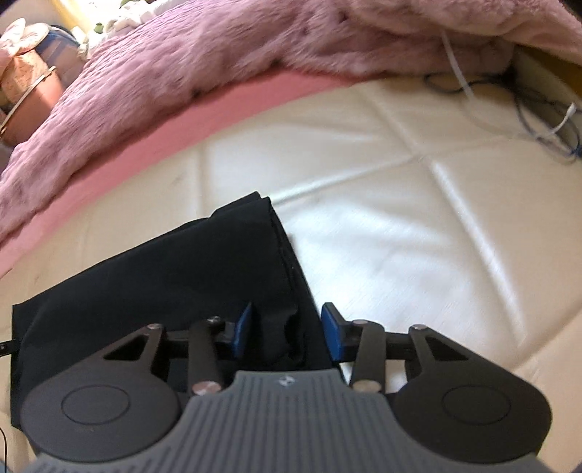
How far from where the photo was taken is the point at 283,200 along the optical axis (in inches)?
8.64

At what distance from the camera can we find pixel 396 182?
0.646 feet

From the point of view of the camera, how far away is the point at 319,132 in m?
0.247

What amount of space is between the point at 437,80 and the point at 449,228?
0.675ft

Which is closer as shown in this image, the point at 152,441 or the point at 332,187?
the point at 152,441

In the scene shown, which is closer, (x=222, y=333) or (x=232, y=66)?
(x=222, y=333)

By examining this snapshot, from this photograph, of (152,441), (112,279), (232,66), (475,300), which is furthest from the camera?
(232,66)

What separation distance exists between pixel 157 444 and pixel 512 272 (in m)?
0.205

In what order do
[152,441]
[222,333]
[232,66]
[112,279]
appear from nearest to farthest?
[152,441] < [222,333] < [112,279] < [232,66]

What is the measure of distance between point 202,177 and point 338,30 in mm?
234

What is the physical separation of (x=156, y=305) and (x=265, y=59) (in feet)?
1.045

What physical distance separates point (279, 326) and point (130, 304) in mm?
105

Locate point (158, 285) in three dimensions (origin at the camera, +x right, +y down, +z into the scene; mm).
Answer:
(-87, 27, 165)

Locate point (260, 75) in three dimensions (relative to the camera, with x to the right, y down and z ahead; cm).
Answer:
(-3.9, -23.0, 31.9)

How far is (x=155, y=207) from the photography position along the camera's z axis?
10.41 inches

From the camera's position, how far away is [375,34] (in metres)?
0.233

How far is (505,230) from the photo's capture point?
0.152 metres

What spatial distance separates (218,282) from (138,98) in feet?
1.053

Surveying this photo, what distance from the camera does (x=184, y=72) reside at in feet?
0.966

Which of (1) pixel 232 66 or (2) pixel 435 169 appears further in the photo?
(1) pixel 232 66

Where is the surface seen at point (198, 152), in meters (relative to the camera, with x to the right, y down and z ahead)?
(-0.103, -0.105, 0.287)

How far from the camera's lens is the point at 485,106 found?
0.685 ft

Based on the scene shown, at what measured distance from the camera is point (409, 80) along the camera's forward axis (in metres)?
0.254
